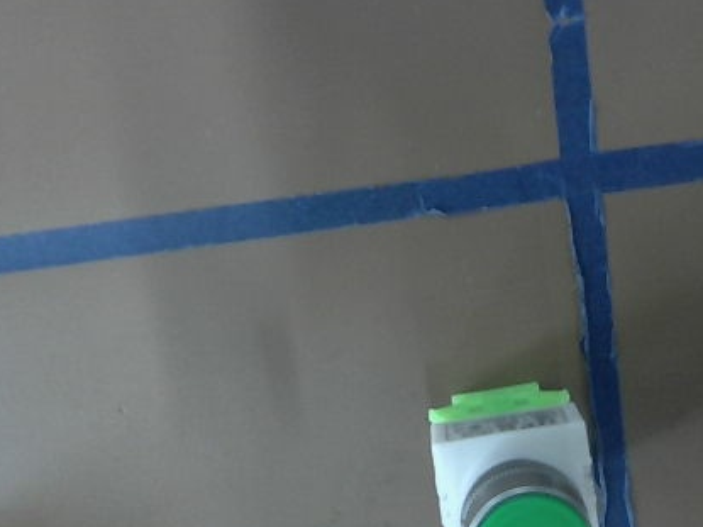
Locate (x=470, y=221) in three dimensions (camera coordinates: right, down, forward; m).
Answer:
(0.031, -0.011, 0.205)

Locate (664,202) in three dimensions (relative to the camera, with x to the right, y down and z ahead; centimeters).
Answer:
(8.3, -1.6, 20.1)

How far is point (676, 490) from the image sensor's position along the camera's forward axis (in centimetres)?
21.2

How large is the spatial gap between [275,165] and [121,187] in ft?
0.133

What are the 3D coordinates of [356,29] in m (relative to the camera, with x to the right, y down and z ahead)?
(0.001, -0.059, 0.201)

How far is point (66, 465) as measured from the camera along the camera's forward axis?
0.224 meters

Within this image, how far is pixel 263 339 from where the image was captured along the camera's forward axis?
0.214 metres

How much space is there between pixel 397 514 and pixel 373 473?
0.014 m

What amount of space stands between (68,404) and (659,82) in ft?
0.589

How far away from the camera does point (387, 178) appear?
0.206m

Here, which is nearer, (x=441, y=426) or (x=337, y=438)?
(x=441, y=426)

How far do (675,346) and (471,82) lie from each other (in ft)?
0.295

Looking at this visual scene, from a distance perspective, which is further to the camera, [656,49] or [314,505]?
[314,505]

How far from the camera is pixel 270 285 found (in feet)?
0.696

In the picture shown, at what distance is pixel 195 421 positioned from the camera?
0.219 metres

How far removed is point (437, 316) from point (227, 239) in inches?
2.33

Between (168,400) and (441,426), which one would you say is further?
(168,400)

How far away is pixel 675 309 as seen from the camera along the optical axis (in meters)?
0.204

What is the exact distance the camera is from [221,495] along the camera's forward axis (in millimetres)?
222

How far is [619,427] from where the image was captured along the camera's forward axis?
0.210 metres

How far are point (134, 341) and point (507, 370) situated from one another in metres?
0.101
